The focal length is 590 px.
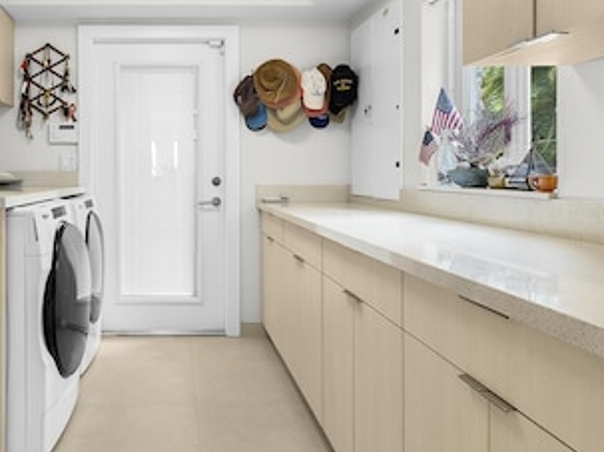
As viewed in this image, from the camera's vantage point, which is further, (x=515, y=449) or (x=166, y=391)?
(x=166, y=391)

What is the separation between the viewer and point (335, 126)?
4.01 meters

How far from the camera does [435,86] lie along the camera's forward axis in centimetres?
304

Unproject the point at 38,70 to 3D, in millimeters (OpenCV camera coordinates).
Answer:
(-1686, -1002, 3503)

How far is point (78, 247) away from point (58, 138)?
4.86 feet

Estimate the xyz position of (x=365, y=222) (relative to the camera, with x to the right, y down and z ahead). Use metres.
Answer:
(0.23, -0.02, 2.48)

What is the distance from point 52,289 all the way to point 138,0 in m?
1.98

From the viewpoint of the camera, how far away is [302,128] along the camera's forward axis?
13.0 ft

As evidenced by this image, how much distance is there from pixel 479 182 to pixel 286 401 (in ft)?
4.21

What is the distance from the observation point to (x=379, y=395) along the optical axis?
1696mm

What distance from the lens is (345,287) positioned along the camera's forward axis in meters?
2.03

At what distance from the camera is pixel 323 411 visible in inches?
91.4

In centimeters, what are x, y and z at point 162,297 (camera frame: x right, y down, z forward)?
(-93, 47, 384)

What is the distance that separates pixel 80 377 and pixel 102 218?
3.82 ft

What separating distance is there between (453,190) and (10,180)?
6.99 ft

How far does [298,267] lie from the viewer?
2.85 m

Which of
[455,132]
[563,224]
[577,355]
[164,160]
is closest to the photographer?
[577,355]

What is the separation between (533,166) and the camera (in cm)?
228

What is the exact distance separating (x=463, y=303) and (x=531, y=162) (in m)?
1.23

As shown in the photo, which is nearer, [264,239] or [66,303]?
[66,303]

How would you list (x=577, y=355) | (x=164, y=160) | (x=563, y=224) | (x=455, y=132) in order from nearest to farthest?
(x=577, y=355) < (x=563, y=224) < (x=455, y=132) < (x=164, y=160)

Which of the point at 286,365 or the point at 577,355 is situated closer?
the point at 577,355

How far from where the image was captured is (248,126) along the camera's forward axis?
151 inches
